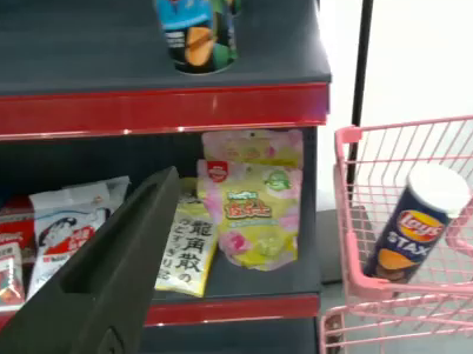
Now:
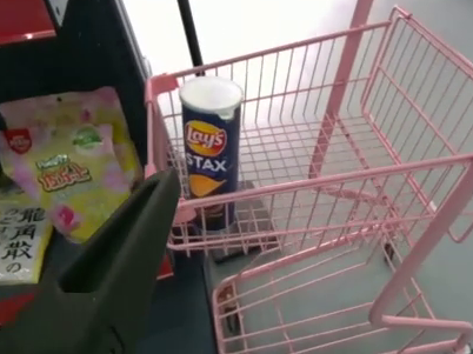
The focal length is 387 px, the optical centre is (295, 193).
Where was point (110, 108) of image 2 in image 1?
[293, 148]
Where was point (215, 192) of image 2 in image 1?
[406, 270]
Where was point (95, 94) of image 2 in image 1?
[284, 134]
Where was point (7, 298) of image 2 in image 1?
[176, 304]
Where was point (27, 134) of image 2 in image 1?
[226, 167]
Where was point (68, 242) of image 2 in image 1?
[229, 263]
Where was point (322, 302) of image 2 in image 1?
out of view
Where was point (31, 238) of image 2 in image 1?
[199, 252]
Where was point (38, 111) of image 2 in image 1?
[233, 142]
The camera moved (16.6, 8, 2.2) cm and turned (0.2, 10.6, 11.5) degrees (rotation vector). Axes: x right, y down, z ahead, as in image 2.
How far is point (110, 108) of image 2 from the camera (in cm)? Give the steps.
In image 1: (293, 148)
Lens distortion: small
Without the rotation = (293, 148) rotated by (-0.2, -10.6, -11.5) degrees = (212, 157)
Disparity in x = 212 - 110 = 102 px
Pixels from centre = 212 - 295 = -83 px
Depth = (focal length * move right - pixels from centre * move ahead) / disparity = (387 * 16.6 - (-83) * 2.2) / 102 = (6424.2 - (-182.6)) / 102 = 6606.8 / 102 = 64.8 cm
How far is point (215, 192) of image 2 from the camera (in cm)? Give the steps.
In image 1: (406, 270)
Lens distortion: small
Without the rotation = (406, 270) rotated by (-0.2, -10.6, -11.5) degrees = (345, 253)
Disparity in x = 345 - 215 = 130 px
Pixels from centre = 345 - 295 = 50 px
Depth = (focal length * move right - pixels from centre * move ahead) / disparity = (387 * 16.6 - 50 * 2.2) / 130 = (6424.2 - 110) / 130 = 6314.2 / 130 = 48.6 cm
